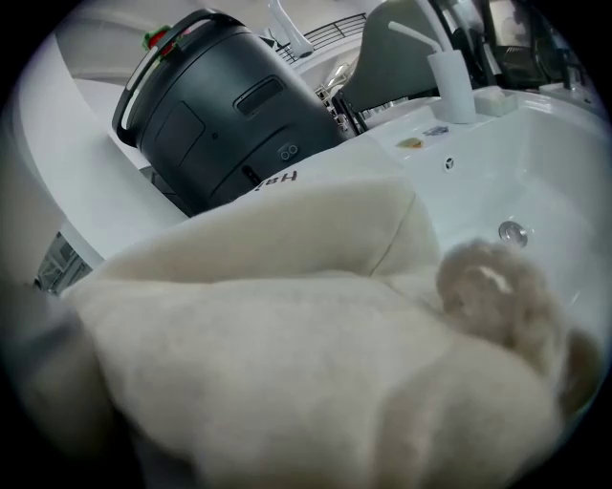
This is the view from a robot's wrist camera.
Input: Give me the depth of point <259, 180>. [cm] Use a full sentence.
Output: The z-distance from the camera to point <259, 180> is 37.1 centimetres.
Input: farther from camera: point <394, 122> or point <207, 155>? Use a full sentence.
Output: Between point <394, 122> and point <207, 155>, the greater distance from the camera belongs to point <207, 155>.
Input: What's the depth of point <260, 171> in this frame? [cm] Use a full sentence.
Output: The range from the camera to point <260, 171> is 35.6 centimetres.
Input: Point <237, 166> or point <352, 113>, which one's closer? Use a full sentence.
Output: Of point <352, 113> and point <237, 166>, the lower depth value goes to point <237, 166>.
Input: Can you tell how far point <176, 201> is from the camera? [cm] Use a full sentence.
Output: The z-distance from the camera to point <176, 201> is 38.4 centimetres.
